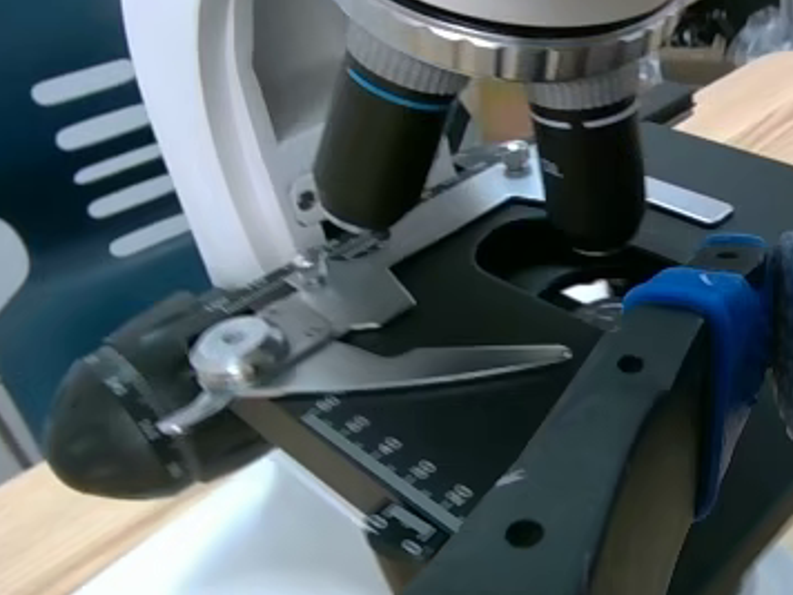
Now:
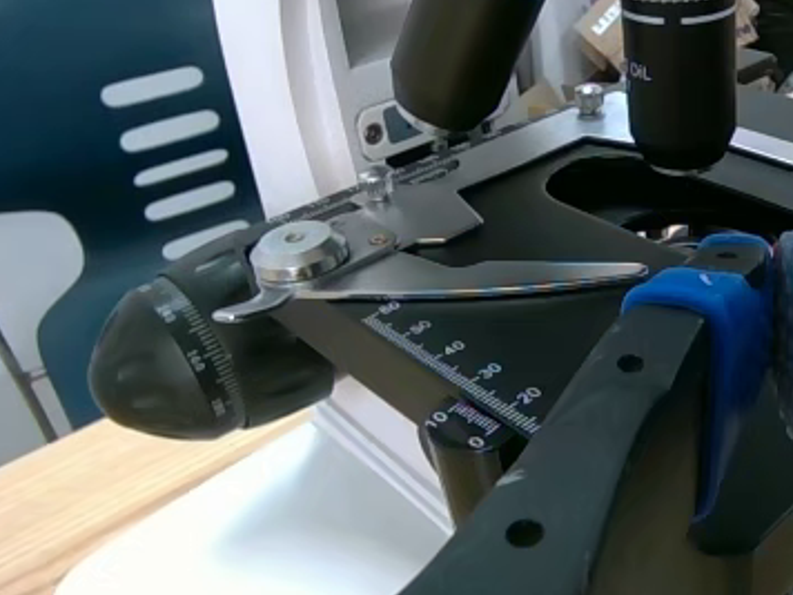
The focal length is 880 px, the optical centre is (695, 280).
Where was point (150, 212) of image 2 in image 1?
[93, 210]
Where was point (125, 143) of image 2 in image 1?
[61, 141]
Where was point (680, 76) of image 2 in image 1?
[589, 172]
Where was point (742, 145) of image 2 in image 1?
[661, 202]
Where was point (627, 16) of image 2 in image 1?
[535, 119]
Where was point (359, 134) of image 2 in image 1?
[293, 204]
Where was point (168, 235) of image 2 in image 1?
[113, 232]
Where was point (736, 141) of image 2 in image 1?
[654, 200]
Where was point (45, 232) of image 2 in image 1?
out of view
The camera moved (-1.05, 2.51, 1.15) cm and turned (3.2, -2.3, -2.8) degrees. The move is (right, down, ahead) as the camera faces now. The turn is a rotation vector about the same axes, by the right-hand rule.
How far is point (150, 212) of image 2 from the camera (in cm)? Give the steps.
Same point in image 1: (93, 210)
Lens distortion: too large to triangulate
Depth ≈ 110.2 cm
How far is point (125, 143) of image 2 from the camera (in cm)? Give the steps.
Same point in image 1: (61, 141)
Lens distortion: too large to triangulate
Depth ≈ 104.6 cm
